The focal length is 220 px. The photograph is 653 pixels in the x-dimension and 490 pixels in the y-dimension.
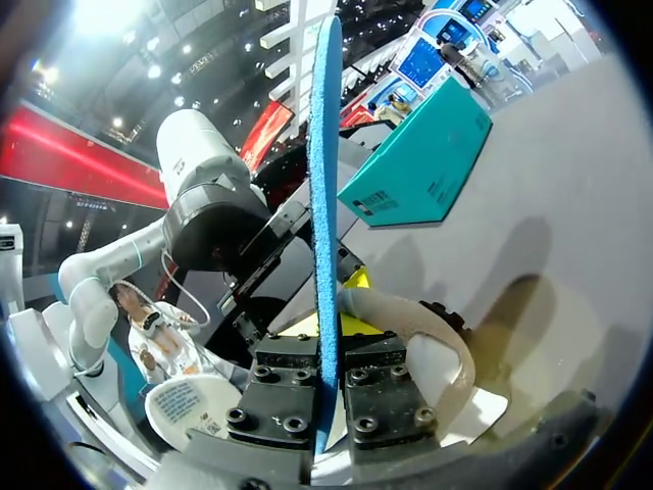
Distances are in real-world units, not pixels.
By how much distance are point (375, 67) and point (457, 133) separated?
9.349 meters

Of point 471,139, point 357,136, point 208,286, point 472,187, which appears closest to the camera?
point 472,187

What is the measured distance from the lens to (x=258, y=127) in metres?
6.384

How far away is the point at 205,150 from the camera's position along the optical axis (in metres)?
0.190

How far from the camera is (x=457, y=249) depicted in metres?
0.232

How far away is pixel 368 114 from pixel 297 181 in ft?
18.956

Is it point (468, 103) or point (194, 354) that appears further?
point (194, 354)

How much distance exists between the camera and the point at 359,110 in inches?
271.97

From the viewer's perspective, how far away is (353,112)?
691.4 cm

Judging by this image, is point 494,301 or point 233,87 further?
point 233,87

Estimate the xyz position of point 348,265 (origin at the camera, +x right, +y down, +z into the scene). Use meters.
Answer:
(0.012, 0.022, 0.154)

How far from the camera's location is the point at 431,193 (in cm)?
30.2

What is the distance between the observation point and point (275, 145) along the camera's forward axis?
6640 millimetres

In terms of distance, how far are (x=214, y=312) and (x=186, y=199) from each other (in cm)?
275.6

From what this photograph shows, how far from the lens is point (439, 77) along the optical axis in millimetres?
4601

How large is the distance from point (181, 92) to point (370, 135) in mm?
4906

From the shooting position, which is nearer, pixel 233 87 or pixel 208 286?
pixel 208 286

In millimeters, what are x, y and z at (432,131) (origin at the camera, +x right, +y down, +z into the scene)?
(167, -173, 302)

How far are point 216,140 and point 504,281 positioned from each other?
328mm

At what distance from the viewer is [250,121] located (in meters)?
6.426

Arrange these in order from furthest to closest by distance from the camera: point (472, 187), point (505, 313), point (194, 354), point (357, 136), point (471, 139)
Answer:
1. point (357, 136)
2. point (194, 354)
3. point (471, 139)
4. point (472, 187)
5. point (505, 313)

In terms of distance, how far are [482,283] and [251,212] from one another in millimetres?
212

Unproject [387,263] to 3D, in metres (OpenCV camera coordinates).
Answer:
(0.101, 0.051, 0.381)
